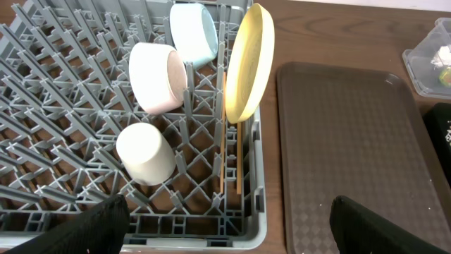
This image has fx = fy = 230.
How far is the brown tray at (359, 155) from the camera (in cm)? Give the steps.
Physical size ≈ 29.8 cm
Edge pixels: (282, 158), (436, 155)
Size in the image = √((436 - 282)² + (158 - 155)²) = 154 px
Depth = focal length · physical size / size in the image = 230 · 29.8 / 154 = 44.5 cm
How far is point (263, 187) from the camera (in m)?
0.291
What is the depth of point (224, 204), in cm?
35.9
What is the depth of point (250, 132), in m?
0.355
